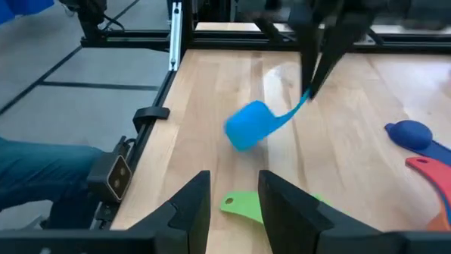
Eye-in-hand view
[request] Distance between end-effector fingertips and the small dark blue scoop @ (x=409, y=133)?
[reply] My estimate: 0.363 m.
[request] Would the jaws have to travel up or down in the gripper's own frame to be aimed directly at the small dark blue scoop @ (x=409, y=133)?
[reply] It's down in the gripper's frame.
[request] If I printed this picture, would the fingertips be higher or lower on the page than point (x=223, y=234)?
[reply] The fingertips are higher in the picture.
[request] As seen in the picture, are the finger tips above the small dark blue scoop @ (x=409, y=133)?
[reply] No.
